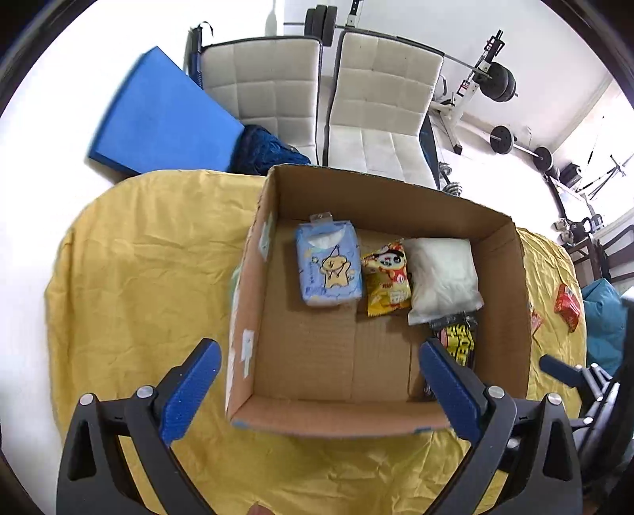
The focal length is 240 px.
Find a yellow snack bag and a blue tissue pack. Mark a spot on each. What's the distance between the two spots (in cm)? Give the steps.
Yellow snack bag: pixel (384, 267), depth ≈ 27.4 cm
Blue tissue pack: pixel (329, 258), depth ≈ 27.4 cm
Difference in the image plane ≈ 6.5 cm
Depth difference = 27.4 − 27.4 = 0.0 cm
Total distance = √(difference in the image plane² + depth difference²) = √(6.5² + 0.0²) = 6.5 cm
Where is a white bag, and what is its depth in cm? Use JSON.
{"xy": [441, 267], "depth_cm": 26.7}
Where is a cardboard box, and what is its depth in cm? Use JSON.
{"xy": [335, 372], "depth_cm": 26.9}
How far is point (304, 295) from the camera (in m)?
0.261
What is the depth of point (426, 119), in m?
1.276
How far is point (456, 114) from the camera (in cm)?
140.8
